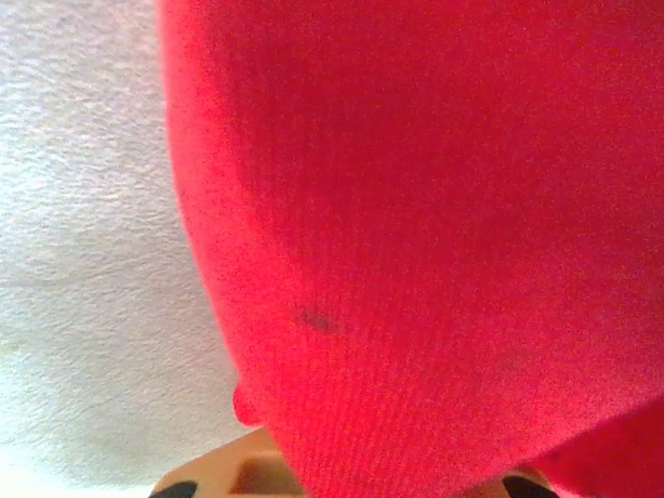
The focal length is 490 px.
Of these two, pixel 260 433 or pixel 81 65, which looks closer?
pixel 81 65

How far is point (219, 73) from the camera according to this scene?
0.198 feet

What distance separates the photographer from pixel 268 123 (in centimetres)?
6.4

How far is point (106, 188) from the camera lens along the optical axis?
0.064 meters

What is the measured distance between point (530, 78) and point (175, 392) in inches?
2.94

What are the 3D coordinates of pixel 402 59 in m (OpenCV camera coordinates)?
(0.009, -0.025, 0.065)

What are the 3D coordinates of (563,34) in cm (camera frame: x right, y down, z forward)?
(3.4, -3.1, 6.9)

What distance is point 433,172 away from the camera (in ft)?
0.233

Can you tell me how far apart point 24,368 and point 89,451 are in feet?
0.064

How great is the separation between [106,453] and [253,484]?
0.027 m

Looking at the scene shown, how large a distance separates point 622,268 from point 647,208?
1.1 centimetres

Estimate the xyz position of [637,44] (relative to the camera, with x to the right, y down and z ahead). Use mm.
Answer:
(47, -31, 73)

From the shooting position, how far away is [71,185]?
2.43 inches

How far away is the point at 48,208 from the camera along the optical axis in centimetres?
6.2

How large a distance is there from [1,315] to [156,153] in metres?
0.030

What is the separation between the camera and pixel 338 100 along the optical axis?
2.55 inches

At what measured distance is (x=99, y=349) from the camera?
0.073 meters

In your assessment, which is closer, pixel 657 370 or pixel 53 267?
pixel 53 267

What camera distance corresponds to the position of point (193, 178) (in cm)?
6.6

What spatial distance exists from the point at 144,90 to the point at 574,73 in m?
0.062
